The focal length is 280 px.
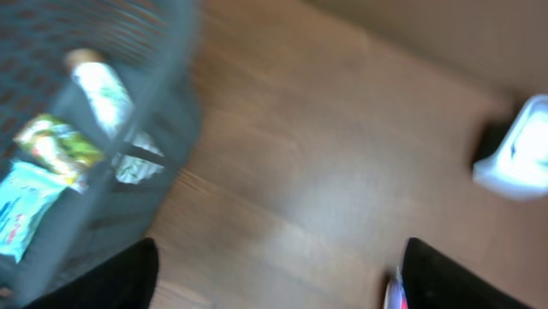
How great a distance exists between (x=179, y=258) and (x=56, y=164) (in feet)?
0.728

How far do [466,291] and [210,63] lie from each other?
507 millimetres

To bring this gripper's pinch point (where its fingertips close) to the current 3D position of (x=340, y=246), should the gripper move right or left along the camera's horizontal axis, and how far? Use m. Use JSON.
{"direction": "right", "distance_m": 0.108}

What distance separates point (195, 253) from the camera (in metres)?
0.443

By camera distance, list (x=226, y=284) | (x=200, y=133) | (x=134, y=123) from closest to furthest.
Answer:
(x=134, y=123)
(x=226, y=284)
(x=200, y=133)

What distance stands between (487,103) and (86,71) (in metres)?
0.684

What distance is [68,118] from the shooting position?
0.440 metres

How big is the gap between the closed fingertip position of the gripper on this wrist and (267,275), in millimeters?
380

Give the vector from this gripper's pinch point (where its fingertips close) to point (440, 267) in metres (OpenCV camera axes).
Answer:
(0.044, -0.005, -0.024)

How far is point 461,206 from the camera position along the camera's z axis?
0.475 metres

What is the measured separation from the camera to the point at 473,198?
1.569 ft

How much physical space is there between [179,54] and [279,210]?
31.7 centimetres

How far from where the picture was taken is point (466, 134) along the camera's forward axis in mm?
499

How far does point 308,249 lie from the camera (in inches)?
17.77

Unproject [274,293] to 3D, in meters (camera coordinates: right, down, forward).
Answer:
(-0.001, 0.217, 0.437)

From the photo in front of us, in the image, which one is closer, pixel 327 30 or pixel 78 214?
pixel 78 214

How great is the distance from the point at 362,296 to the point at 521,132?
352 mm

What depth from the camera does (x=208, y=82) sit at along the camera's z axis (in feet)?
1.622

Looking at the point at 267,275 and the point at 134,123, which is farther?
the point at 267,275

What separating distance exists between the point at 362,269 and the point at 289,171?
199 mm

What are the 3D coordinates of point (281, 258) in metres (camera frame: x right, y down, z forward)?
(0.010, 0.166, 0.447)

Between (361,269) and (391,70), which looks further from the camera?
(391,70)

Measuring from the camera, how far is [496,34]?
1.388ft

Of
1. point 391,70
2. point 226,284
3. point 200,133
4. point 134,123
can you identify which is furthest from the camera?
point 391,70

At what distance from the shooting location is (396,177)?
0.479m

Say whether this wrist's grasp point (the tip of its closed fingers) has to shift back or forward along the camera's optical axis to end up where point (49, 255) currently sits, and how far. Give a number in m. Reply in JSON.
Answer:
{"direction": "forward", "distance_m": 0.098}

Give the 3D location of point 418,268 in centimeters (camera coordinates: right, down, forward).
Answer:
(4.0, 3.1, 7.6)
